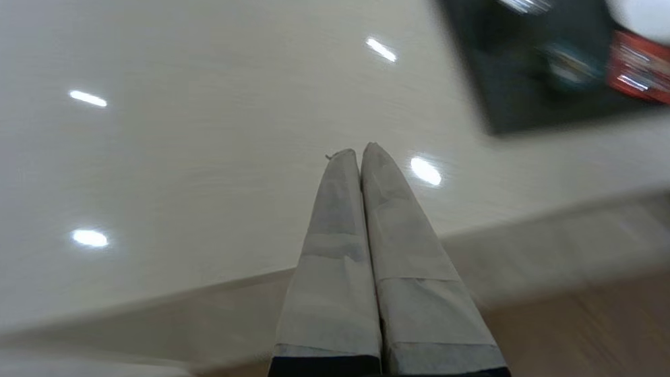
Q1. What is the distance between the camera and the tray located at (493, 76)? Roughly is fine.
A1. That's 0.51 m.

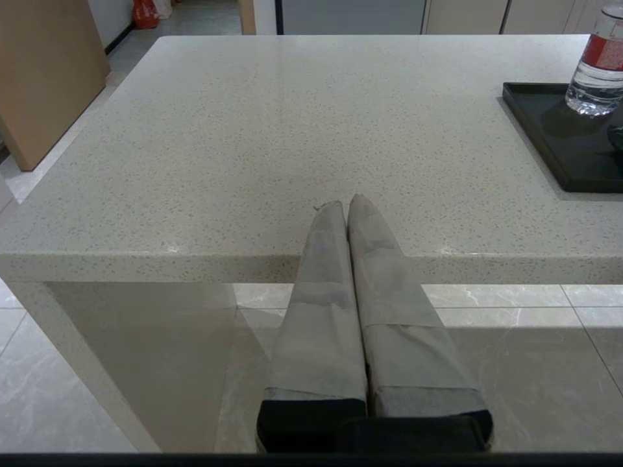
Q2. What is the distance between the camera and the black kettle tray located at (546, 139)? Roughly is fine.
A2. That's 0.52 m.

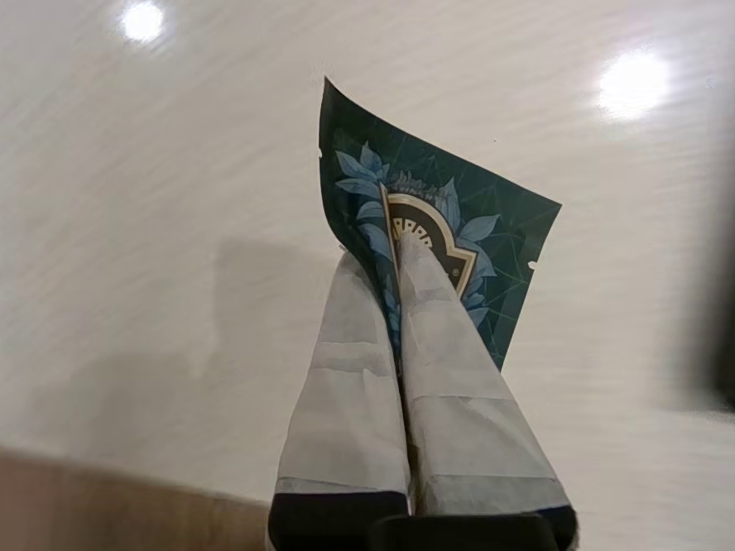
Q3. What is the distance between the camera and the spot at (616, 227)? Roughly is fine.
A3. That's 0.24 m.

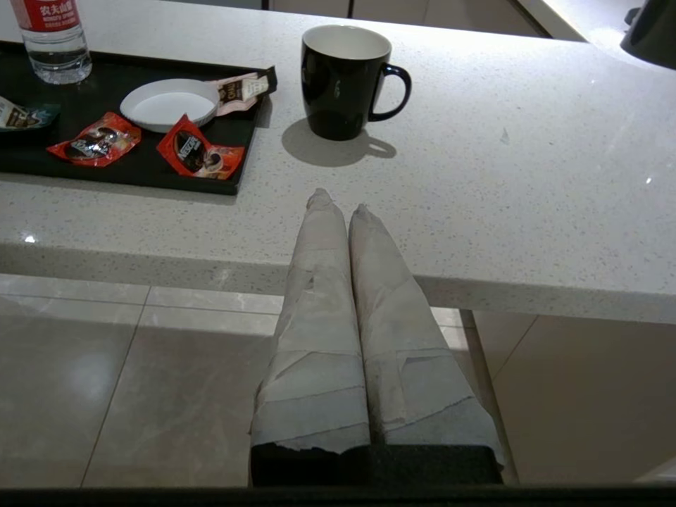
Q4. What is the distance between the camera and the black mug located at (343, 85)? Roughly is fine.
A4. That's 0.43 m.

